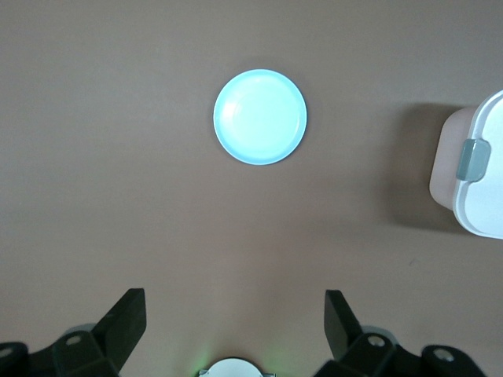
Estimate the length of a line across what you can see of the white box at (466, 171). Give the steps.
Physical size ≈ 21.3 cm
Endpoints: (466, 107), (466, 228)
Size in the image = 228 − 107 = 121 px
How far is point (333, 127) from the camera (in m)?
0.620
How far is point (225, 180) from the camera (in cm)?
65.0
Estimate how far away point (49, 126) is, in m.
0.647
